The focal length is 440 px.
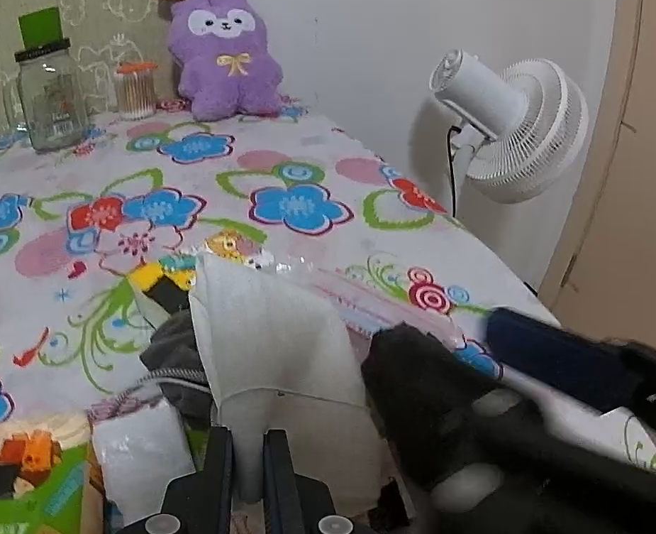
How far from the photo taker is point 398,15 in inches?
27.57

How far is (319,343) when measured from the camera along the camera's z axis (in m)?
0.148

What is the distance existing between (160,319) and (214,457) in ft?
0.456

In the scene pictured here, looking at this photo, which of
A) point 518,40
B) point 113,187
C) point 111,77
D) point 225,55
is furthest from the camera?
point 518,40

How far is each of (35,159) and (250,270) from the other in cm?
46.2

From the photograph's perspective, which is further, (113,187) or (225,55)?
(225,55)

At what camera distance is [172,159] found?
42.4 centimetres

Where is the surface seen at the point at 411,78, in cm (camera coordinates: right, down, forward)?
(17.4, -36.6, 78.6)

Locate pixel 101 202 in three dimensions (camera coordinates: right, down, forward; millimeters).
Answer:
(-197, -62, 346)

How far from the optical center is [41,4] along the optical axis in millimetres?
448

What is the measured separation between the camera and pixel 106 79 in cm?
56.0

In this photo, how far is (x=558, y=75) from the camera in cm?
62.0

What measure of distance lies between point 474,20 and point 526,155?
339 mm

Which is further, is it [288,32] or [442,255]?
[288,32]

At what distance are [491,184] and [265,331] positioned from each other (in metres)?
0.671

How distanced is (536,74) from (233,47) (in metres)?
0.521

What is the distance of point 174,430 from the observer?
15.2 cm

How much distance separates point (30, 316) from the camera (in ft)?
0.748

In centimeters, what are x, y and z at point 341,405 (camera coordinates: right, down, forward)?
(0.5, 4.4, 13.6)

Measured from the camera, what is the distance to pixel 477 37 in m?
0.786

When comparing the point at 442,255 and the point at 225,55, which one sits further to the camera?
the point at 225,55

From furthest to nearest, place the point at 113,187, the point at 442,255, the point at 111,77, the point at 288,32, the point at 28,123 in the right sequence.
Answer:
the point at 288,32, the point at 111,77, the point at 28,123, the point at 113,187, the point at 442,255

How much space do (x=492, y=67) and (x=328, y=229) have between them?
0.759 m
